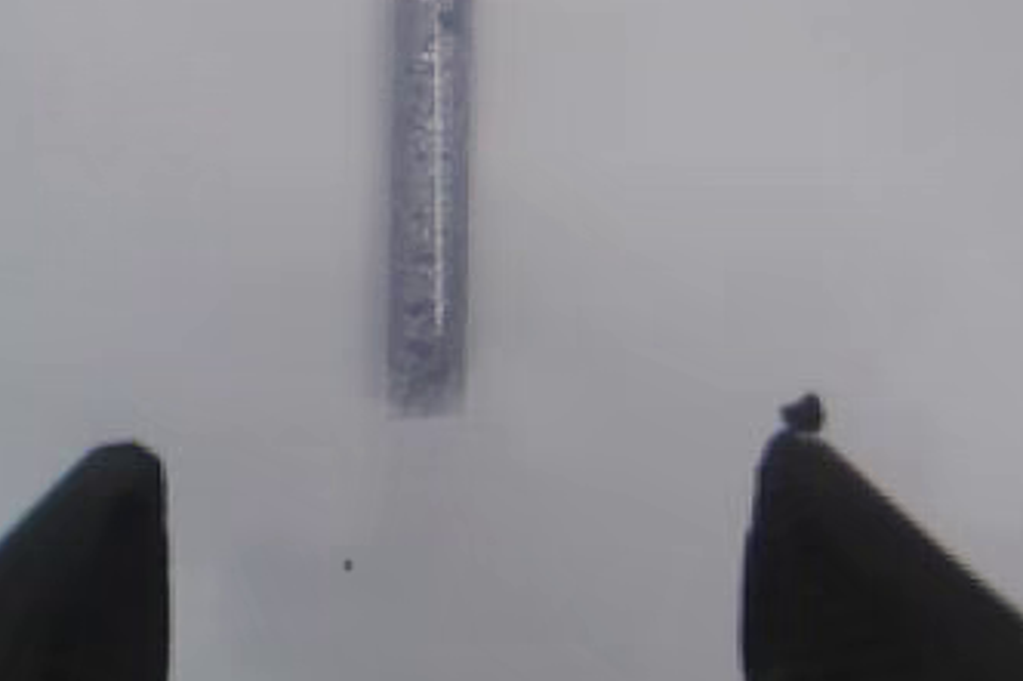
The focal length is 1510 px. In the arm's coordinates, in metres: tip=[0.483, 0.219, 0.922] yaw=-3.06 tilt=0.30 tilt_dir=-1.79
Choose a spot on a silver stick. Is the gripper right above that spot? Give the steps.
Silver stick: pixel (429, 50)
Spot straight below the gripper: (368, 275)
Error right in the picture ≈ 0.009 m
Error up in the picture ≈ 0.040 m
Picture right, in the arm's axes = (cos(yaw), sin(yaw)) = (cos(-3.06), sin(-3.06)) = (-0.997, -0.082)
Picture up, in the arm's axes = (-sin(yaw), cos(yaw)) = (0.082, -0.997)
Move = error right × picture right + error up × picture up = 0.009 × (-0.997, -0.082) + 0.040 × (0.082, -0.997) = (-0.006, -0.041) m
Goal = tip + move = (0.483, 0.219) + (-0.006, -0.041) = (0.477, 0.178) m
Length of the move = √((-0.006)² + (-0.041)²) = 0.041 m
Lined up (within 0.02 m)? 0.041 ≥ 0.02, so no
